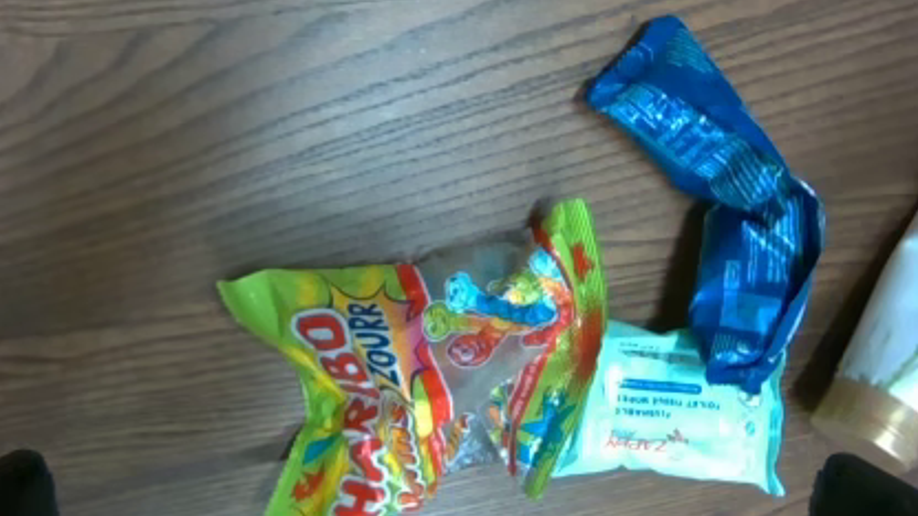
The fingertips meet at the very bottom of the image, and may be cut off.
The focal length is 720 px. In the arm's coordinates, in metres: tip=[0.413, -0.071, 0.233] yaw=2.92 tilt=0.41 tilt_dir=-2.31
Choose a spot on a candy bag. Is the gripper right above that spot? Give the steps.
Candy bag: pixel (671, 424)
Where the gripper would land: (315, 273)
Gap right in the image ≈ 0.167 m
Gap up in the image ≈ -0.077 m
Image right, in the arm's axes = (cos(yaw), sin(yaw)) = (cos(2.92), sin(2.92)) = (-0.976, 0.220)
Image up, in the arm's axes = (-sin(yaw), cos(yaw)) = (-0.220, -0.976)
Move = gap right × image right + gap up × image up = 0.167 × (-0.976, 0.220) + (-0.077) × (-0.220, -0.976) = (-0.146, 0.112) m
Goal = tip + move = (0.413, -0.071) + (-0.146, 0.112) = (0.267, 0.041) m
Distance to move = √((-0.146)² + 0.112²) = 0.184 m
Lined up (within 0.02 m)? 0.184 ≥ 0.02, so no
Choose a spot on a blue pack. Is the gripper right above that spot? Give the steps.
Blue pack: pixel (663, 91)
Where the gripper would land: (315, 273)
Gap right in the image ≈ 0.156 m
Gap up in the image ≈ 0.078 m
Image right, in the arm's axes = (cos(yaw), sin(yaw)) = (cos(2.92), sin(2.92)) = (-0.976, 0.220)
Image up, in the arm's axes = (-sin(yaw), cos(yaw)) = (-0.220, -0.976)
Move = gap right × image right + gap up × image up = 0.156 × (-0.976, 0.220) + 0.078 × (-0.220, -0.976) = (-0.169, -0.042) m
Goal = tip + move = (0.413, -0.071) + (-0.169, -0.042) = (0.244, -0.113) m
Distance to move = √((-0.169)² + (-0.042)²) = 0.174 m
Lined up (within 0.02 m)? 0.174 ≥ 0.02, so no
